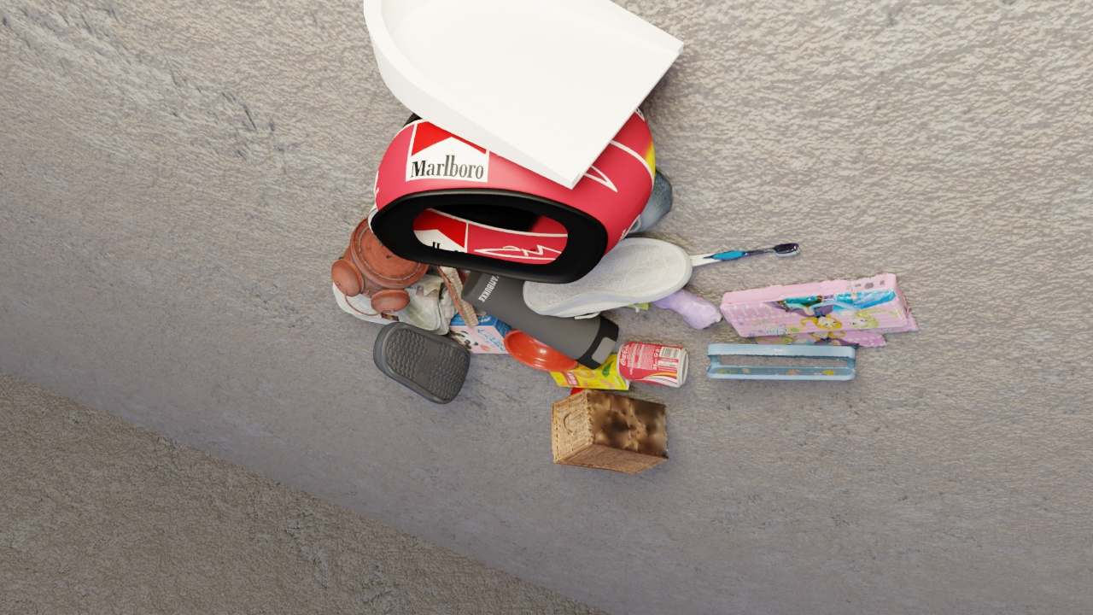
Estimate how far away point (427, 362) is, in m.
1.267
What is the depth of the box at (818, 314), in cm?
106.4
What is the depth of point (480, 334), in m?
1.358
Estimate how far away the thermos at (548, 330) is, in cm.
119.6
